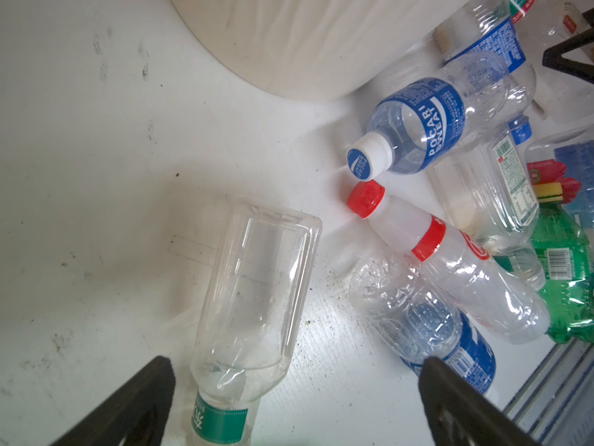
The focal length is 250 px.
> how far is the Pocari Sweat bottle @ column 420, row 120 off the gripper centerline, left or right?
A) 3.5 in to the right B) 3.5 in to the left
A
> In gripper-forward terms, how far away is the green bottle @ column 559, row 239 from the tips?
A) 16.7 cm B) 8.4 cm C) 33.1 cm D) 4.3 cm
A
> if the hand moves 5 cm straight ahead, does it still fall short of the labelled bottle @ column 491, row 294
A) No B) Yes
B
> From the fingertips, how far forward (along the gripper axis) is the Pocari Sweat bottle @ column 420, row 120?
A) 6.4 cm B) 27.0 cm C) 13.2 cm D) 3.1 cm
C
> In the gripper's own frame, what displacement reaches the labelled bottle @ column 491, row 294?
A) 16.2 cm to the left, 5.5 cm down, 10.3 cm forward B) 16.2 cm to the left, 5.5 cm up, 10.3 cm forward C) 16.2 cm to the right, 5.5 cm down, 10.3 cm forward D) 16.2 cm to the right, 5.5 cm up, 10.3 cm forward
C
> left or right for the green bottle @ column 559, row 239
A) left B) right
B
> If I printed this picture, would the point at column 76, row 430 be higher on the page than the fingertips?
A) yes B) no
B
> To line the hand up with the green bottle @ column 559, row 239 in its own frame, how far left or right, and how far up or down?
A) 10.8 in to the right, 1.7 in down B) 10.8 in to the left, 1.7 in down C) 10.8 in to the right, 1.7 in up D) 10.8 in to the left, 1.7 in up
A
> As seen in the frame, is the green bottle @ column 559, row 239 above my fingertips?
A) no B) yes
B
